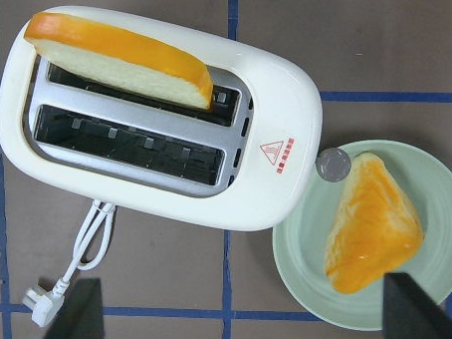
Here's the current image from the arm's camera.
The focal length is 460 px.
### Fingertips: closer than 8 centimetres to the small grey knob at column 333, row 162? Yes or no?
No.

